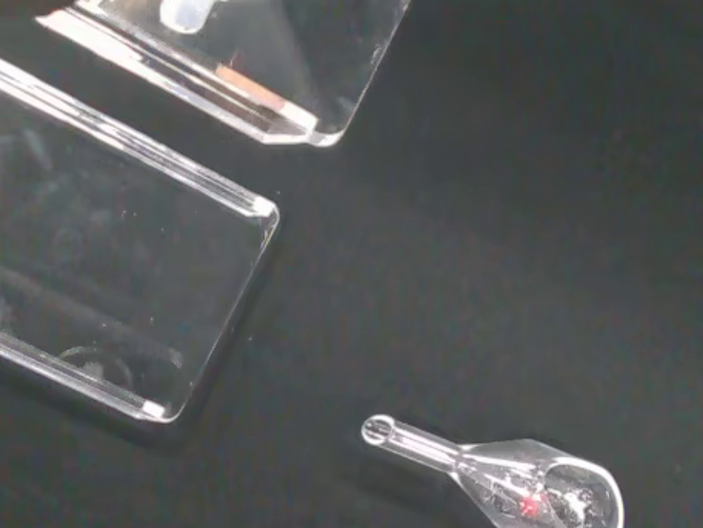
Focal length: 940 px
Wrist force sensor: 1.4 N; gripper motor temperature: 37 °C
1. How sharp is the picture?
It is a little soft and grainy, but the outlines of the objects are still clear.
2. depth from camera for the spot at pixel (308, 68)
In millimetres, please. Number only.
178
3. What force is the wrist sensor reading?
1.4 N
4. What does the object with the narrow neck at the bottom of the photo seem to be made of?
Clear glass or plastic
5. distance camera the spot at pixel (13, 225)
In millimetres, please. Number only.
339
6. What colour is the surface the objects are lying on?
Black or very dark grey
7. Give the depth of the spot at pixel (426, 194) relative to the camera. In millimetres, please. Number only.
399
